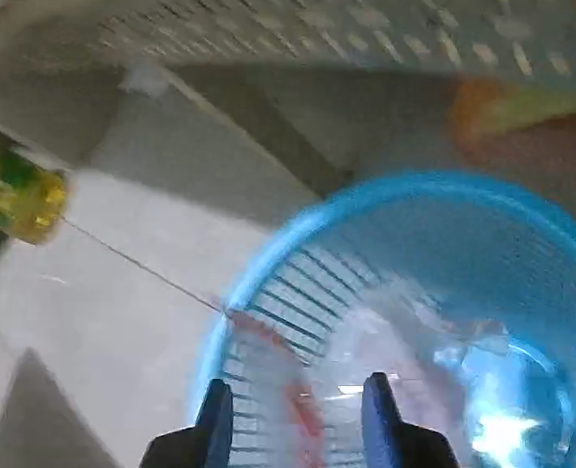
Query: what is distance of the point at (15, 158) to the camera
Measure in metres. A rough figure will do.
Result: 0.87 metres
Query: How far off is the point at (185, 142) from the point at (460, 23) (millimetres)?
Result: 680 millimetres
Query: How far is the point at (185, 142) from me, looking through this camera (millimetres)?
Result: 772 millimetres
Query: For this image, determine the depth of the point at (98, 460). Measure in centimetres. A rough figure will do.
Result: 61 centimetres
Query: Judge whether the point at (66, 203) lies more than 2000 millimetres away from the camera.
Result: no
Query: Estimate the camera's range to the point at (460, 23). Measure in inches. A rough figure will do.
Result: 5 inches
